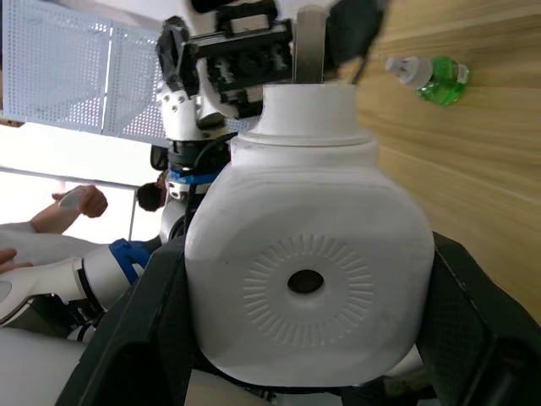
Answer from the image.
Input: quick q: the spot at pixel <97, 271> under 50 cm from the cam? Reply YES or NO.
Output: YES.
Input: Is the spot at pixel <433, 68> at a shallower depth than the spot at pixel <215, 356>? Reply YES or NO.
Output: NO.
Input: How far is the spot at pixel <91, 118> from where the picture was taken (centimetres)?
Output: Approximately 127.6 cm.
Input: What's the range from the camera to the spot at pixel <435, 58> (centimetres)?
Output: Approximately 32.2 cm.
